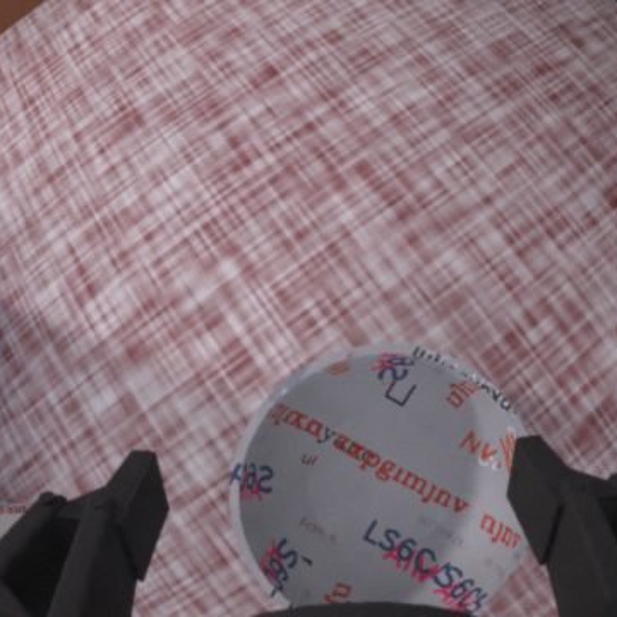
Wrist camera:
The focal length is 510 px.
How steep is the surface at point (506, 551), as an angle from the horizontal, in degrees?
approx. 81 degrees
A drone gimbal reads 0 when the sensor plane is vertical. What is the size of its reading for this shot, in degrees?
approx. 79 degrees
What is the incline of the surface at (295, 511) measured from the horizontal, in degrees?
approx. 37 degrees
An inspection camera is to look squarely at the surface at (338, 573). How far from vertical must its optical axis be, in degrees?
approx. 43 degrees
